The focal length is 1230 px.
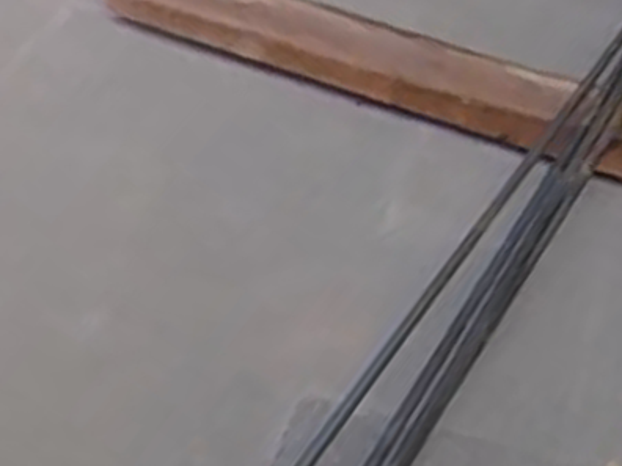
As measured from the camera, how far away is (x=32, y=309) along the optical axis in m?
0.75

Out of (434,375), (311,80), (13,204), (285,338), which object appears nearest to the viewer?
(434,375)

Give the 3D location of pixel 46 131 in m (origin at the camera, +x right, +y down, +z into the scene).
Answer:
(-0.181, -0.071, 0.872)

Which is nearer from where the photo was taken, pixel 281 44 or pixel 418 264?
pixel 418 264

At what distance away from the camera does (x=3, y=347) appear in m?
0.73

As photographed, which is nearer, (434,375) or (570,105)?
(434,375)

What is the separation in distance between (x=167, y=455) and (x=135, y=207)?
0.19m

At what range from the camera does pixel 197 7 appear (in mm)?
937

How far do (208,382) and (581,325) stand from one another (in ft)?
0.74

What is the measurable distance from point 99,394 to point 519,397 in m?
0.23

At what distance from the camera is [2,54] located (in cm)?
94.2

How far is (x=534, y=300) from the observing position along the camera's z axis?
755mm

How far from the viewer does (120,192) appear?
0.82 m

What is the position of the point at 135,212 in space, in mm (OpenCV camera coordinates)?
(-111, -13, 807)

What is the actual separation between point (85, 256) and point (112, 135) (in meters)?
0.12

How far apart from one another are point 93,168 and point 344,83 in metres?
0.19

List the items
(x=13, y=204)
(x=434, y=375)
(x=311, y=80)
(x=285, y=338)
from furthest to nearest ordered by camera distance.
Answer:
(x=311, y=80) > (x=13, y=204) > (x=285, y=338) > (x=434, y=375)

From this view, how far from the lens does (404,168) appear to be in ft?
2.81

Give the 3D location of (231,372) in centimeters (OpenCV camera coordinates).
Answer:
(-4.4, 7.9, 71.0)

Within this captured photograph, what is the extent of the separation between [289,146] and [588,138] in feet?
0.68

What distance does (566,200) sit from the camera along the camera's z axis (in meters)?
0.77

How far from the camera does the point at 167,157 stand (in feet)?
2.78
